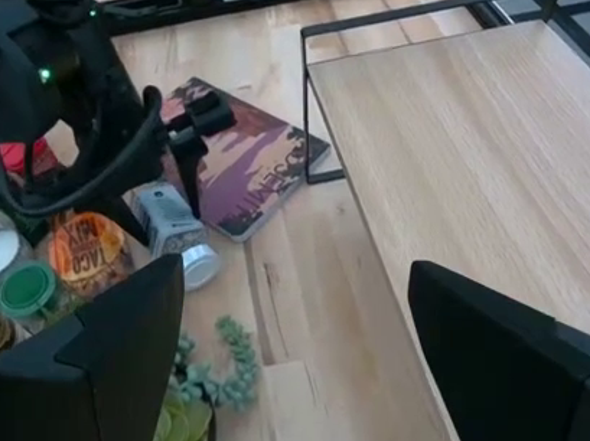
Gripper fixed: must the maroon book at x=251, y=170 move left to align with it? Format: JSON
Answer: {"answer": false}
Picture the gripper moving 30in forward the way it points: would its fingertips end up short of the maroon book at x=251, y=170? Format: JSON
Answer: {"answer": false}
